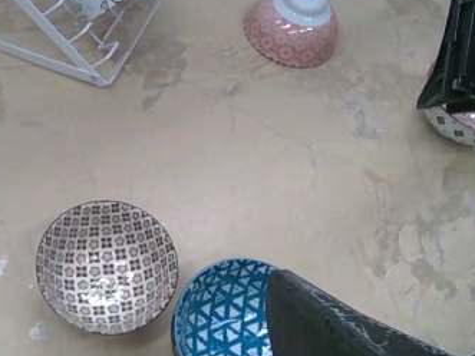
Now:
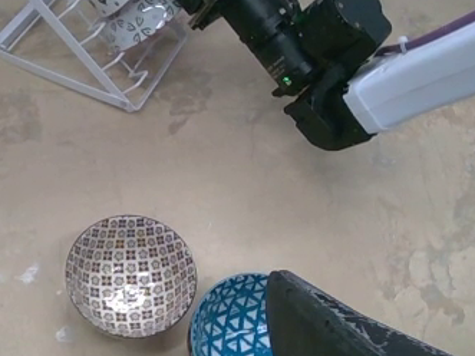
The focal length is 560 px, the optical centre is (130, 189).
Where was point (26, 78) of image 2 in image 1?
out of view
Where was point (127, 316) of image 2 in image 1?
[104, 309]
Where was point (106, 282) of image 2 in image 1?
[81, 273]
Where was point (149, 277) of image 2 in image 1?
[127, 266]
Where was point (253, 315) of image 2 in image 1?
[239, 301]
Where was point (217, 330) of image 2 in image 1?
[202, 320]
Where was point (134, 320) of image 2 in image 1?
[112, 313]
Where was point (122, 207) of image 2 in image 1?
[96, 191]
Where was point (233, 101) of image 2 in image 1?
[209, 71]
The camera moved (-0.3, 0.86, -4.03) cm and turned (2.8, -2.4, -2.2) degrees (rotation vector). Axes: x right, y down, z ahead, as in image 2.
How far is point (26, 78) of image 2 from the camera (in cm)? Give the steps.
Same point in image 1: out of view, so can't triangulate
Depth by eye: about 68.2 cm
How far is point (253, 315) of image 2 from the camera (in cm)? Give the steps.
Same point in image 1: (239, 301)
Lens distortion: small
With the camera's turn undone = (239, 301) rotated by (-2.8, 2.4, 2.2) degrees = (260, 336)
Shift in y = 336 - 315 = 21 px
Pixels from centre = 336 - 189 = 147 px
Depth = (focal length * move down - pixels from centre * move ahead) / shift = (560 * 0.86 - 147 * (-4.03)) / 21 = (481.6 - (-592.41)) / 21 = 1074.01 / 21 = 51.1 cm
